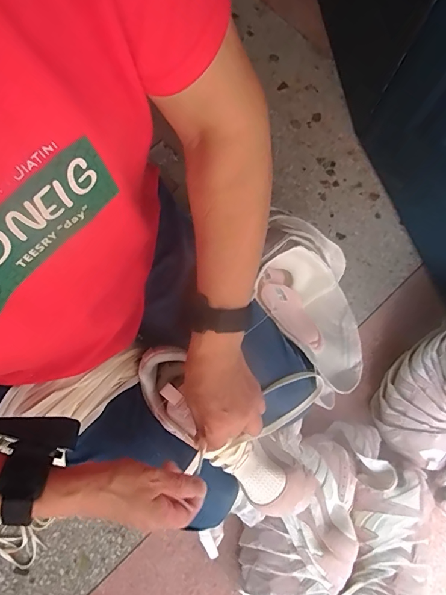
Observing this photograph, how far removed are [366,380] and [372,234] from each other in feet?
1.150

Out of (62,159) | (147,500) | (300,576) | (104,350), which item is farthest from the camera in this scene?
(300,576)

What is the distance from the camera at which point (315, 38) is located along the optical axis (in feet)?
4.023

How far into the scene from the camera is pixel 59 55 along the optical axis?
0.671 ft

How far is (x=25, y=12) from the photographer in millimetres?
185

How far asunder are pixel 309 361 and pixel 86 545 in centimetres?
64.7

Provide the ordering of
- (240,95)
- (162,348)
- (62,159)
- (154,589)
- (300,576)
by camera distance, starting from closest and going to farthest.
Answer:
(62,159) → (240,95) → (162,348) → (300,576) → (154,589)

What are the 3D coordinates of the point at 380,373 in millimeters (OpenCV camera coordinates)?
(351, 171, 935)

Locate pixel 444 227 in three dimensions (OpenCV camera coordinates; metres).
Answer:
(0.466, -0.144, 0.911)

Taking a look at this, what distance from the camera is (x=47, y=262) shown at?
29.5 cm

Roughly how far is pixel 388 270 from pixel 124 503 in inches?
33.36

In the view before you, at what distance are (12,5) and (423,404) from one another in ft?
2.845

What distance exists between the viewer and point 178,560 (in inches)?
32.35

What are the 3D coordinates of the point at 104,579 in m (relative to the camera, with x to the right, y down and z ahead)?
(-0.245, 0.583, 0.806)

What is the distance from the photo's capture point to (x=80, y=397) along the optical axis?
0.451 metres

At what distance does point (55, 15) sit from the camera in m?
0.193

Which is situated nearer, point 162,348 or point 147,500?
point 147,500

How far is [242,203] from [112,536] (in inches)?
31.30

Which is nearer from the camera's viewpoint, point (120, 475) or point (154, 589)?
point (120, 475)

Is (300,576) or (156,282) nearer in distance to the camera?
(156,282)

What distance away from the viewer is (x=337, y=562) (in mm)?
696

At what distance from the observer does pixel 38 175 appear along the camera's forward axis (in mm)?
238

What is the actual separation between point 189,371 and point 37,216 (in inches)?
7.70
